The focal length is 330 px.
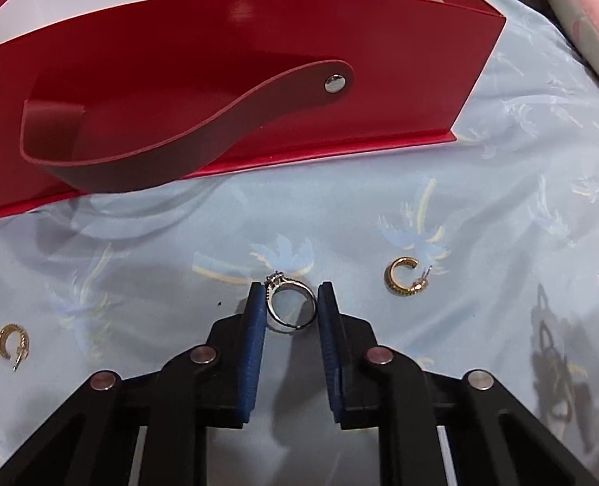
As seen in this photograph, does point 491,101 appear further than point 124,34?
Yes

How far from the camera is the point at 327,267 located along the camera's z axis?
144 millimetres

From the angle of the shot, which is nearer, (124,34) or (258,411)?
(124,34)

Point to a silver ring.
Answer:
[287,305]

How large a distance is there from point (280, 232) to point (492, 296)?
108 mm

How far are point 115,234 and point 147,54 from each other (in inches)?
3.25

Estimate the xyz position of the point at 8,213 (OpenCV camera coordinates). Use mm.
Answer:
(-163, -11, 134)

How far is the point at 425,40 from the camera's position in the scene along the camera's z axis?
125mm

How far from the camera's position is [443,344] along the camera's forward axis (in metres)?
0.130

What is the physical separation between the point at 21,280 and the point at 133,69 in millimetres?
114

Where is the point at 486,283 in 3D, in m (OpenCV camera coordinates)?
(0.092, 0.022, 0.147)

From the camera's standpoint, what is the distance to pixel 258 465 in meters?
0.102

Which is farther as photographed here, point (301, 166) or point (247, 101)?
point (301, 166)

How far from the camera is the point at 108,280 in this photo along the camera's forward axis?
0.128 metres

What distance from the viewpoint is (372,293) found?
14.0cm

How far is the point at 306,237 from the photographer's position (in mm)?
150

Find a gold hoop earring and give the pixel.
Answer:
(405, 276)

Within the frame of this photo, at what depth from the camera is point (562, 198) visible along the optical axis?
7.25 inches

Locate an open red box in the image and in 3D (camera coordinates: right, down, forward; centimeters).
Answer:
(193, 69), at (-4.1, -6.6, 11.1)

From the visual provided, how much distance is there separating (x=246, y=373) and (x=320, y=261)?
2.83 inches
